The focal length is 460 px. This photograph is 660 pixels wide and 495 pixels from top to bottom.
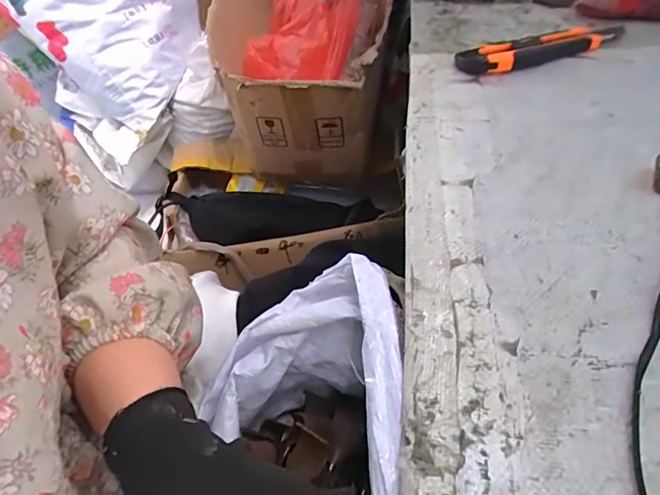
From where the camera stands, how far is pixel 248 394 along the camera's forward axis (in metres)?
0.34

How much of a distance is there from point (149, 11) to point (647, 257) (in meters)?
0.88

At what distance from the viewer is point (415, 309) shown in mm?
292

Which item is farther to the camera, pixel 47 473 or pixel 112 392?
pixel 112 392

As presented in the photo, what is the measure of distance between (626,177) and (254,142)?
1.817ft

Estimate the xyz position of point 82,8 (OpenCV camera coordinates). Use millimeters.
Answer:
(-427, -412, 785)

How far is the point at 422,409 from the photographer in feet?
0.83

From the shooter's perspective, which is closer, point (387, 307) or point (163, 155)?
point (387, 307)

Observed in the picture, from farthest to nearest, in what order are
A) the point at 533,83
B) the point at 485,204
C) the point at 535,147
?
the point at 533,83 → the point at 535,147 → the point at 485,204

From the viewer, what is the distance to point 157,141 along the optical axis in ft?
3.01

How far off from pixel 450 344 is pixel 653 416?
11.1 cm

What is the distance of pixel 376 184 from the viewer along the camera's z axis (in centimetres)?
84.8

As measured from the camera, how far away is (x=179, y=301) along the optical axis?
28.6 centimetres

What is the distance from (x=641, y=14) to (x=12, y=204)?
0.57 m

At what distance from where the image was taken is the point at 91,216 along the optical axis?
0.929 ft

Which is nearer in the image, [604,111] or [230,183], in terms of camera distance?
[604,111]

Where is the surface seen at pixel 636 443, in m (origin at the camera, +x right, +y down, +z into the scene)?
(0.160, 0.103, 0.238)

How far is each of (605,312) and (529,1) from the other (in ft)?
1.30

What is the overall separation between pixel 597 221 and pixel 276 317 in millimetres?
244

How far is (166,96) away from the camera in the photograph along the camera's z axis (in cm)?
88.3

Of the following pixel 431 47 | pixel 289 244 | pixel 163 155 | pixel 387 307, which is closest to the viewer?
pixel 387 307

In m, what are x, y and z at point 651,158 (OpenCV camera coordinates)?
(0.249, -0.069, 0.353)

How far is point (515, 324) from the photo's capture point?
283 mm
